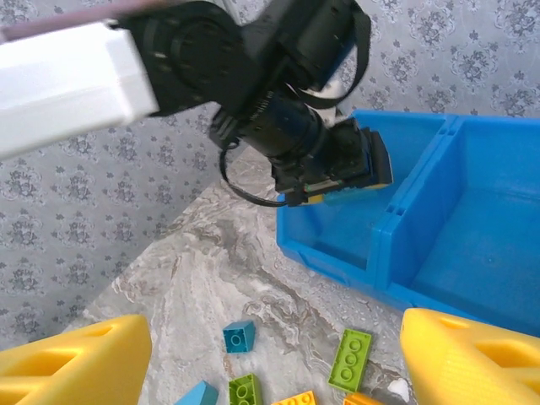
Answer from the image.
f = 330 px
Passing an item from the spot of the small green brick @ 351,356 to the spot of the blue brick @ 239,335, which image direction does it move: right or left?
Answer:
left
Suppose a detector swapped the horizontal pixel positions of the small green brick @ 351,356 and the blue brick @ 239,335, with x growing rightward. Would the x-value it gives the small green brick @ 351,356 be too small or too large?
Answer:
too small
